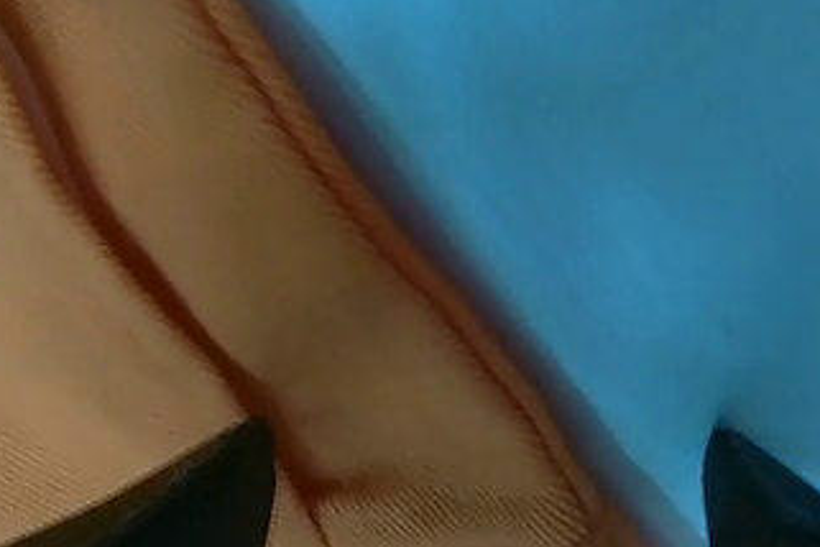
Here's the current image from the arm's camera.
How far ahead along the tool axis is the orange cloth located at x=31, y=218 from the TCP in mm? Answer in a sentence.

The orange cloth located at x=31, y=218 is 8 mm ahead.

left or right for the orange cloth located at x=31, y=218
Answer in a sentence.

I'd say left.

